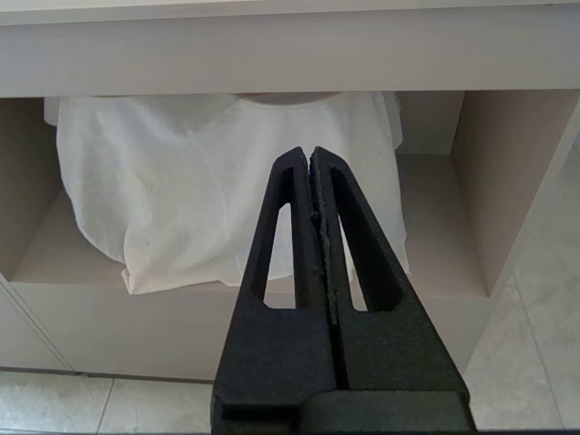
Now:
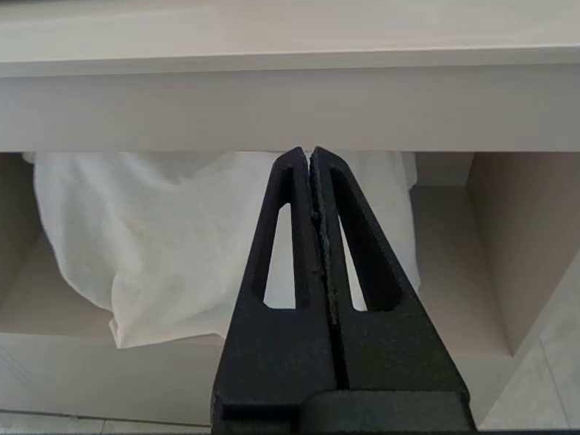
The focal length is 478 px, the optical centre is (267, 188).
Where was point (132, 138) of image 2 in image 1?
[150, 81]
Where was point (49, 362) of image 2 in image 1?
[65, 314]
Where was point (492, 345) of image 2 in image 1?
[470, 289]
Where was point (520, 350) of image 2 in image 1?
[495, 290]
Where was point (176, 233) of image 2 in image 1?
[184, 185]
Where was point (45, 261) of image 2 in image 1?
[61, 222]
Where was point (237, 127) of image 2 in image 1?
[240, 69]
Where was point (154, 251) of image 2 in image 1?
[164, 203]
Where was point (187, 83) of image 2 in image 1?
[199, 28]
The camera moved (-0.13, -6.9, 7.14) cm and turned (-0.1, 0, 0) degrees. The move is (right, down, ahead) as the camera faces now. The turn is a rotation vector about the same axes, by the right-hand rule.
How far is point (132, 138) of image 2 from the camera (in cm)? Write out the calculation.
Same point in image 1: (150, 81)
Lens distortion: small
Without the rotation = (150, 81) rotated by (0.1, 0, 0) degrees = (150, 80)
Shift in y = 80 − 138 = -58 px
Pixels from centre = 80 − 188 = -108 px
Depth = (focal length × move down − pixels from centre × move ahead) ÷ shift = (478 × (-6.9) − (-108) × 7.14) ÷ (-58) = (-3298.2 − (-771.12)) ÷ (-58) = -2527.08 ÷ (-58) = 43.6 cm
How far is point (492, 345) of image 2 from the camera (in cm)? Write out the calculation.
Same point in image 1: (470, 289)
Lens distortion: small
Without the rotation = (470, 289) rotated by (0.1, 0, 0) degrees = (470, 288)
Shift in y = 288 − 345 = -57 px
Pixels from centre = 288 − 188 = 100 px
Depth = (focal length × move down − pixels from centre × move ahead) ÷ shift = (478 × (-6.9) − 100 × 7.14) ÷ (-57) = (-3298.2 − 714) ÷ (-57) = -4012.2 ÷ (-57) = 70.4 cm
